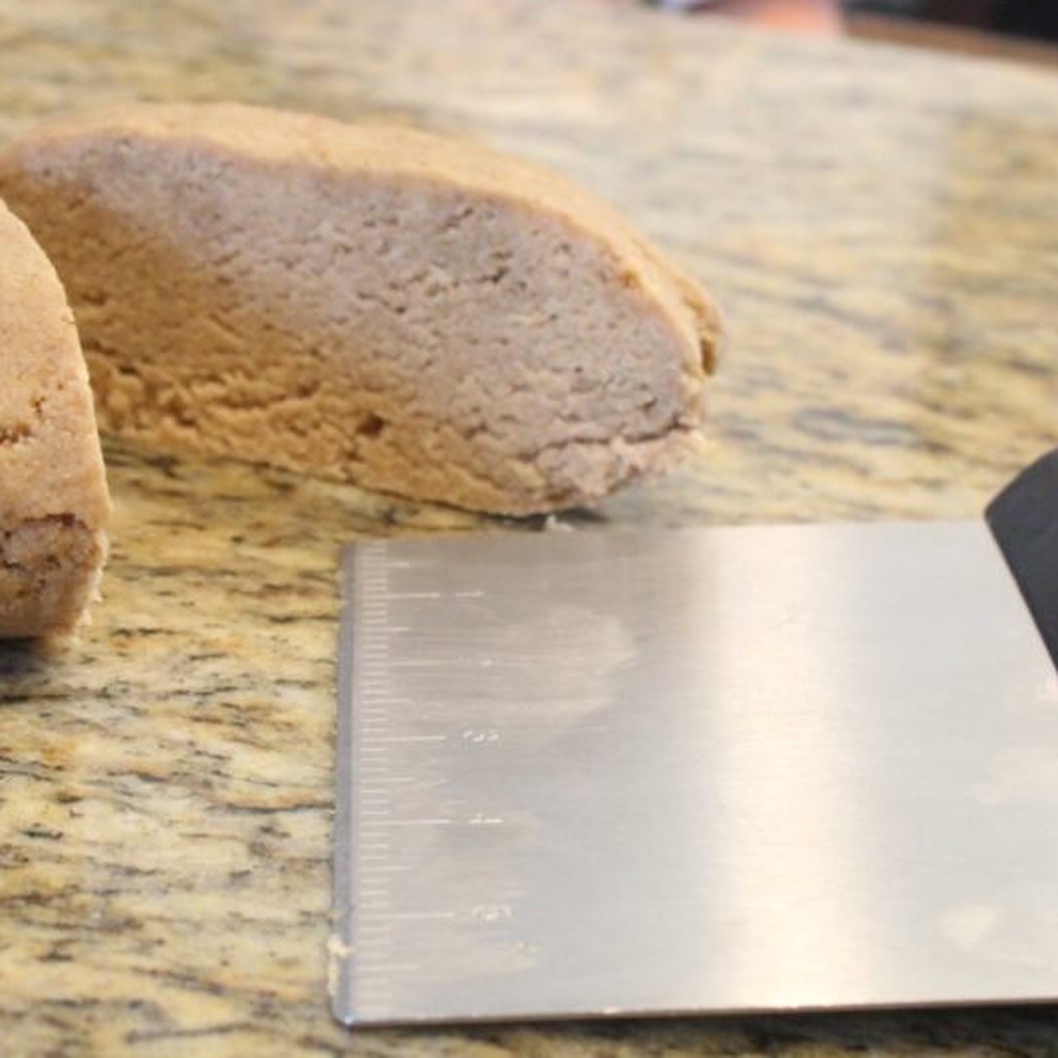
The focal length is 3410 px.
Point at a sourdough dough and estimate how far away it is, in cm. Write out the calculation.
Location: (366, 306)
Edges: (0, 191), (701, 397)
Apparent span = √((701 - 0)² + (397 - 191)²) = 731 px
Real span ≈ 12.4 cm
Depth = focal length × real span / apparent span = 3410 × 12.4 / 731 = 57.8 cm
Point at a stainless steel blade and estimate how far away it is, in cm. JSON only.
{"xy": [717, 785], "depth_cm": 51.4}
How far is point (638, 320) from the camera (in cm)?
57.1
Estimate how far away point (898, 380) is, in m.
0.635
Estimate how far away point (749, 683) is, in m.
0.533
